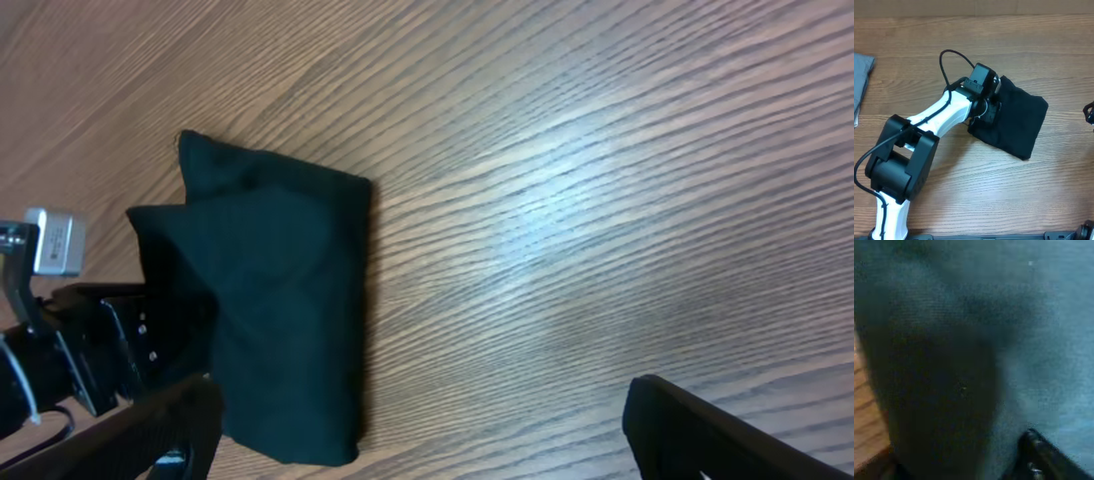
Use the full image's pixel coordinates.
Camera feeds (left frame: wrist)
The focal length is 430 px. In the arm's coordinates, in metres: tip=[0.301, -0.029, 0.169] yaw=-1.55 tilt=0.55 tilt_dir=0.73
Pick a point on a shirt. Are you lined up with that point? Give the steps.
Shirt: at (274, 307)
Spot straight below the gripper: (535, 291)
Gap right in the image ≈ -0.175 m
Gap up in the image ≈ -0.017 m
Image right, in the arm's axes = (cos(yaw), sin(yaw)) = (cos(-1.55), sin(-1.55)) = (0.021, -1.000)
Image up, in the arm's axes = (-sin(yaw), cos(yaw)) = (1.000, 0.021)
Move = gap right × image right + gap up × image up = -0.175 × (0.021, -1.000) + (-0.017) × (1.000, 0.021) = (-0.021, 0.175) m
Target = tip + move = (0.301, -0.029) + (-0.021, 0.175) = (0.280, 0.146) m
Length of the move = √((-0.021)² + 0.175²) = 0.176 m
Lined up (within 0.02 m)? 0.176 ≥ 0.02, so no
